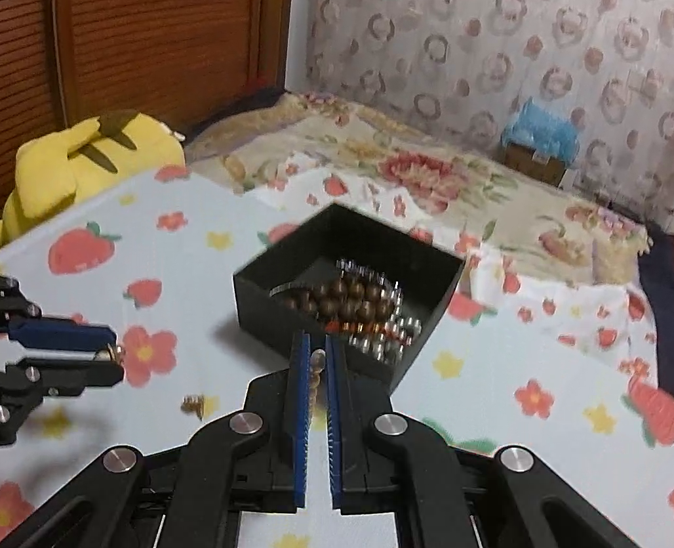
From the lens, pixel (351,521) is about 0.21 m away.
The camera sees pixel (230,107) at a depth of 1.19 m.
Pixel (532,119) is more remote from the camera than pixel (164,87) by 0.75 m.
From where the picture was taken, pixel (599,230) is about 1.06 m away.
